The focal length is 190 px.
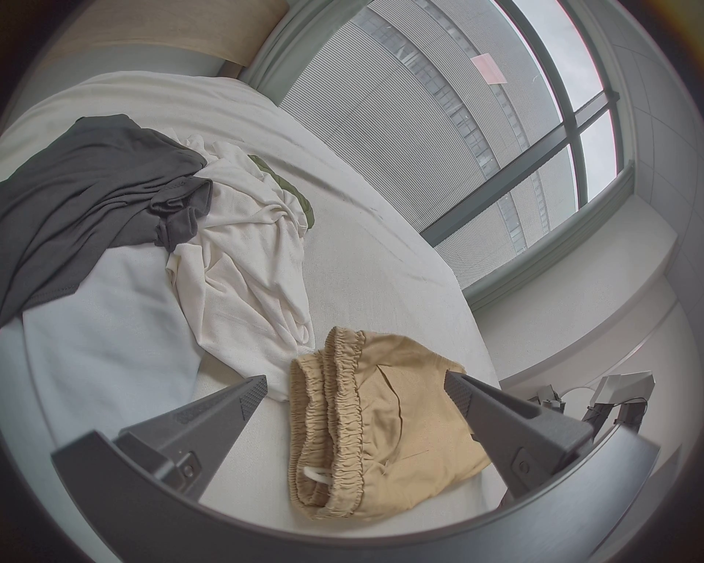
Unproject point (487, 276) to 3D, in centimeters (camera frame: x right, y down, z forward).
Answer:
(125.4, -4.6, 152.8)

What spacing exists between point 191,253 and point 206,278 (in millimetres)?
24

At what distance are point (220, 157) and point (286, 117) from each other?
721 mm

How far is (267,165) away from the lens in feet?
1.054

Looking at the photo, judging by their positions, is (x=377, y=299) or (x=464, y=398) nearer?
(x=464, y=398)

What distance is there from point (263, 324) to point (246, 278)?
0.137ft

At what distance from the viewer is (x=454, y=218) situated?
1265mm

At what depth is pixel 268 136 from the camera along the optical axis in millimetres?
401

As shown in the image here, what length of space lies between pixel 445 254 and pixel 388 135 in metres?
1.012

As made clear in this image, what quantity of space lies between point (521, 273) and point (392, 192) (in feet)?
4.728

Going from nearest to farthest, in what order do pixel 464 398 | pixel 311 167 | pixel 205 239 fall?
pixel 464 398
pixel 205 239
pixel 311 167

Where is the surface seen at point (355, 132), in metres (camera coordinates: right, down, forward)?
(0.024, -0.913, 0.973)

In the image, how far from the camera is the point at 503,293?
1578 mm

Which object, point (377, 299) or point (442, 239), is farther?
point (442, 239)

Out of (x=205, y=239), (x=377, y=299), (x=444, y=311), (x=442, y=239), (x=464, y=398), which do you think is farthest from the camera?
(x=442, y=239)

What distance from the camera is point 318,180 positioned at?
1.430ft

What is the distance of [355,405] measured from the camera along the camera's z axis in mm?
134

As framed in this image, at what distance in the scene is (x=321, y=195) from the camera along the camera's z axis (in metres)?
0.422

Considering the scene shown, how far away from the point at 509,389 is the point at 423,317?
230.2cm

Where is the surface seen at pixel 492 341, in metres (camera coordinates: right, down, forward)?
(1.401, 0.596, 1.575)

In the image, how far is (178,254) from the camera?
0.104 metres

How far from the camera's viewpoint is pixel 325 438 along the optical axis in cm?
11.7

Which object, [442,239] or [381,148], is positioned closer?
[381,148]
